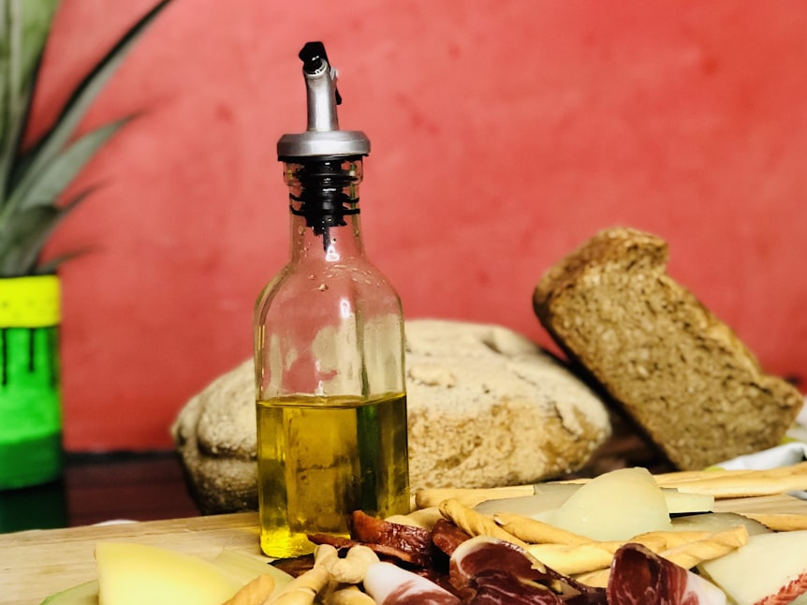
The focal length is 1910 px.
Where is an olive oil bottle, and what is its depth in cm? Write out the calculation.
Location: (325, 346)
Edge pixels: (310, 548), (317, 42)
Span in pixels = sqrt((317 - 310)^2 + (548 - 42)^2) = 506 px
Actual span: about 19.0 cm
Distance from the camera = focal length * actual span / span in pixels = 1910 * 19.0 / 506 = 71.7 cm
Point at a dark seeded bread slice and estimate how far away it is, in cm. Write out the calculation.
Location: (661, 352)
Edge pixels: (562, 260), (766, 448)
Span in pixels = sqrt((766 - 562)^2 + (448 - 260)^2) = 277 px
Actual span: about 13.5 cm
Distance from the camera = focal length * actual span / span in pixels = 1910 * 13.5 / 277 = 93.1 cm
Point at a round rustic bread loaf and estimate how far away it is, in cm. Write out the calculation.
Location: (448, 417)
Edge pixels: (175, 443), (602, 402)
Span in pixels = sqrt((602 - 175)^2 + (443 - 402)^2) = 429 px
Actual span: about 19.8 cm
Distance from the camera = focal length * actual span / span in pixels = 1910 * 19.8 / 429 = 88.2 cm
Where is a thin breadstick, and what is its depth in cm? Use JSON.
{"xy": [759, 484], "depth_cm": 82.4}
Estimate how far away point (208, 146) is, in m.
1.168
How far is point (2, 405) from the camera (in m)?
0.990
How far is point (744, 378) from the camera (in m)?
0.936
